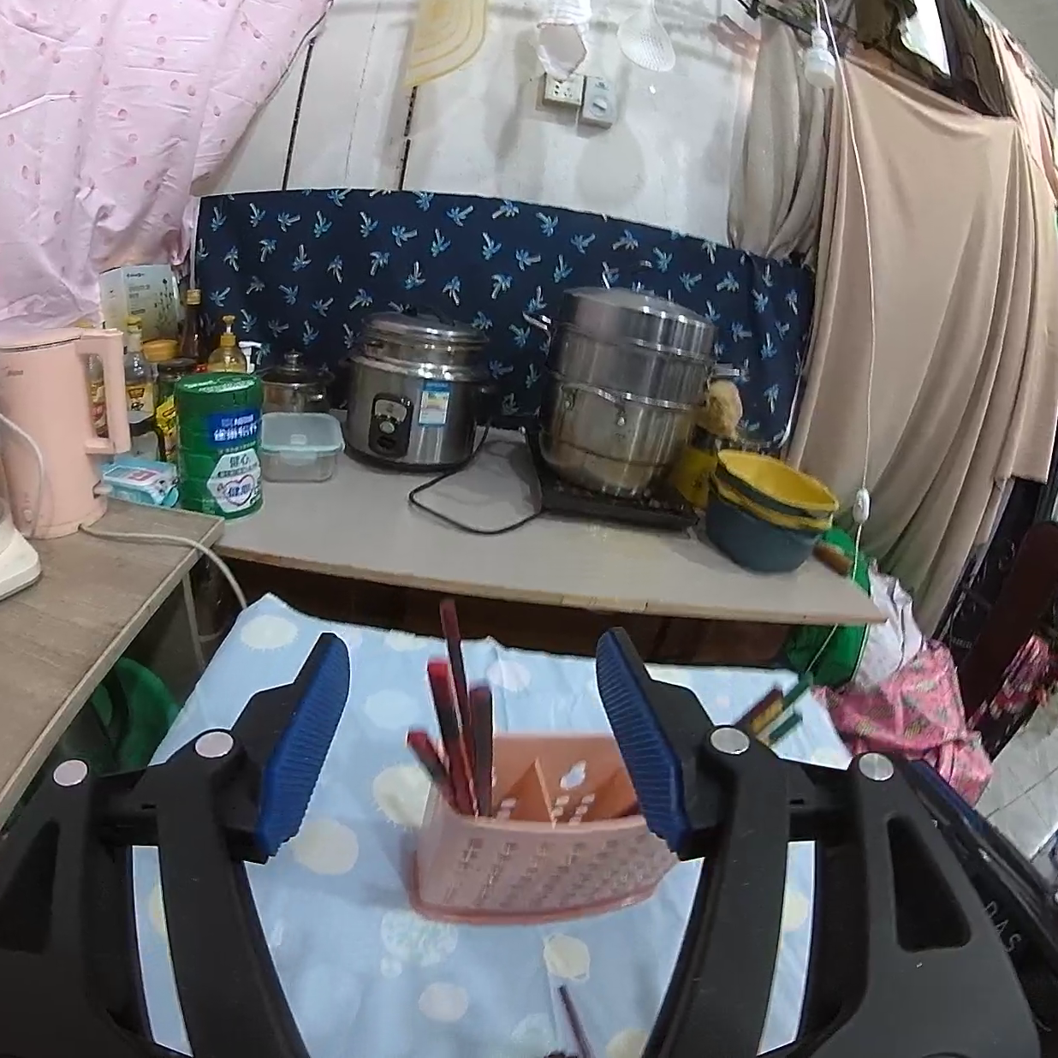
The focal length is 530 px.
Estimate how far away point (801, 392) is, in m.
1.005
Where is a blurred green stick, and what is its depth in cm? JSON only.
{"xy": [785, 728], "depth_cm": 21.4}
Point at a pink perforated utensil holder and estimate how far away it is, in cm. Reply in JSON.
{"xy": [537, 853], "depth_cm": 23.2}
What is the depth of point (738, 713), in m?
0.499
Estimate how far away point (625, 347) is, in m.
0.739
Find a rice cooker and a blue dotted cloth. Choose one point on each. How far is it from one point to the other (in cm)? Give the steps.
Rice cooker: at (418, 400), depth: about 85.4 cm
Blue dotted cloth: at (341, 930), depth: about 24.8 cm
Offset across the image: about 44.3 cm
Depth offset = 85.4 - 24.8 = 60.6 cm
Total distance = sqrt(offset across the image^2 + depth offset^2) = sqrt(44.3^2 + 60.6^2) = 75.1 cm
